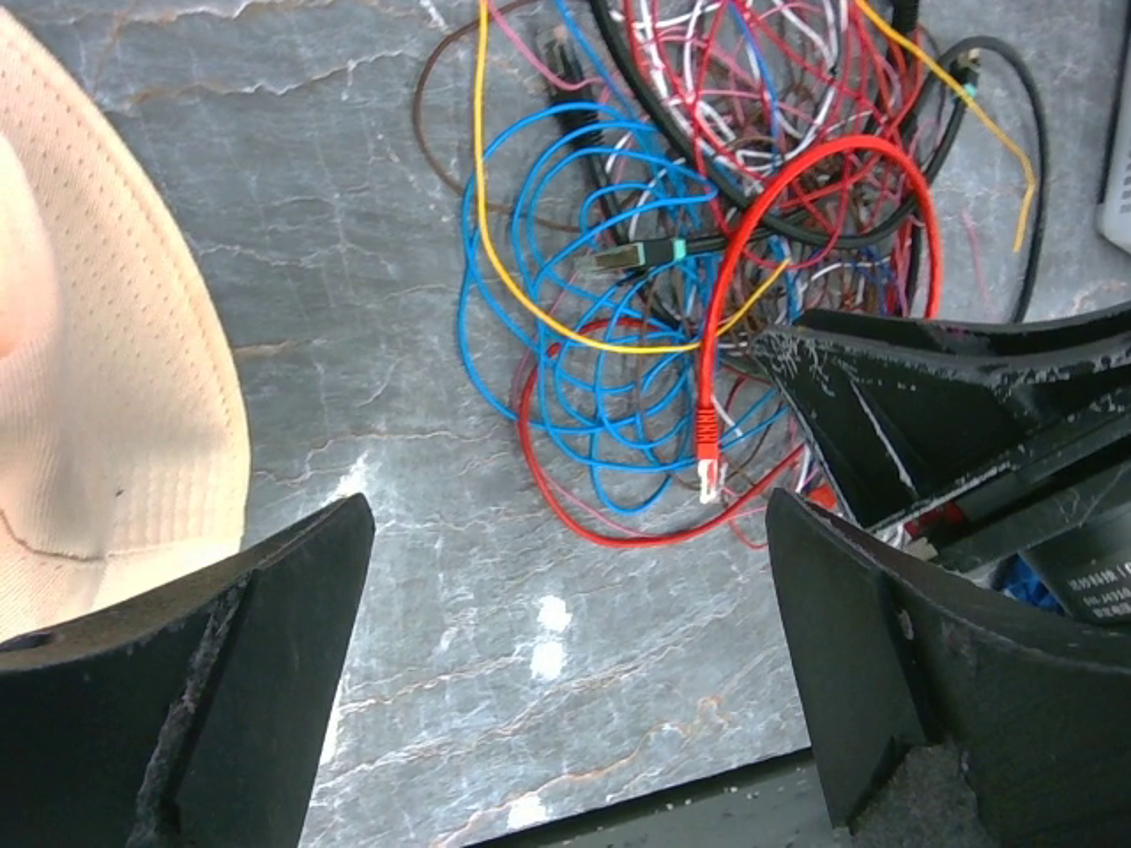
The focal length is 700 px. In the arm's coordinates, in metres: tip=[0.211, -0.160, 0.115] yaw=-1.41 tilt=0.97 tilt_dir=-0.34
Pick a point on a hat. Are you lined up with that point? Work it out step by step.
Hat: pixel (124, 423)
Going straight down, the gripper lands at: (393, 463)
Gap right in the image: about -0.077 m
Gap up in the image: about 0.019 m
Image right, in the arm's axes = (cos(yaw), sin(yaw)) = (cos(-1.41), sin(-1.41)) = (0.160, -0.987)
Image up, in the arm's axes = (-sin(yaw), cos(yaw)) = (0.987, 0.160)
Move = gap right * image right + gap up * image up = -0.077 * (0.160, -0.987) + 0.019 * (0.987, 0.160) = (0.006, 0.079) m
Goal = tip + move = (0.211, -0.160) + (0.006, 0.079) = (0.217, -0.081) m
Distance to move = sqrt(0.006^2 + 0.079^2) = 0.079 m
Lined up (within 0.02 m)? 0.079 >= 0.02, so no
